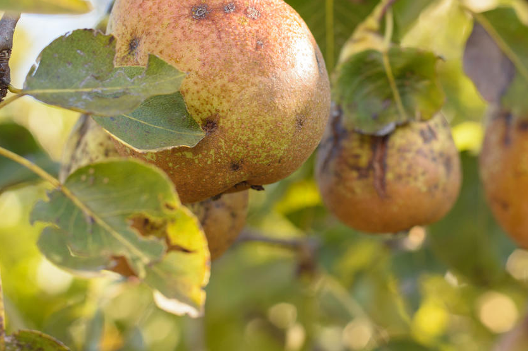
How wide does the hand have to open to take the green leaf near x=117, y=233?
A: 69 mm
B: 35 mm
B
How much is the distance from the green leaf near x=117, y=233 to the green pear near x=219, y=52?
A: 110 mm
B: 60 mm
B
